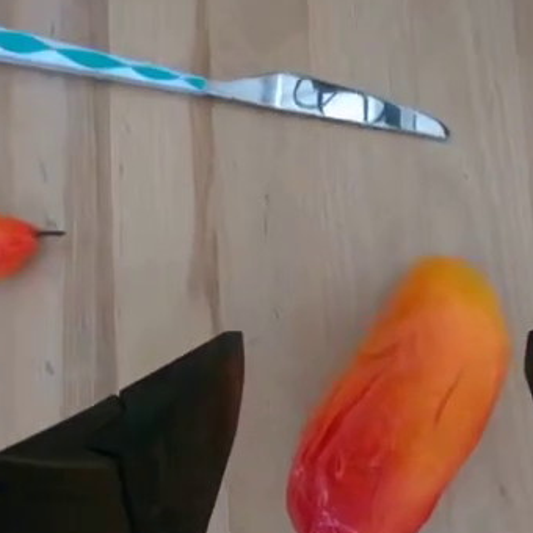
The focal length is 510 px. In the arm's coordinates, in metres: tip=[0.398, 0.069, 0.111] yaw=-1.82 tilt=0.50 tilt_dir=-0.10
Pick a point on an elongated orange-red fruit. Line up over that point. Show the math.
Elongated orange-red fruit: pixel (405, 403)
Where the gripper would land: (381, 343)
Error right in the image: about 0.007 m
Error up in the image: about -0.020 m
Image right, in the arm's axes = (cos(yaw), sin(yaw)) = (cos(-1.82), sin(-1.82)) = (-0.247, -0.969)
Image up, in the arm's axes = (-sin(yaw), cos(yaw)) = (0.969, -0.247)
Move = error right * image right + error up * image up = 0.007 * (-0.247, -0.969) + (-0.020) * (0.969, -0.247) = (-0.021, -0.002) m
New position = tip + move = (0.398, 0.069) + (-0.021, -0.002) = (0.377, 0.067) m
Distance to move = sqrt((-0.021)^2 + (-0.002)^2) = 0.021 m
Lined up already (within 0.02 m)? 0.021 >= 0.02, so no
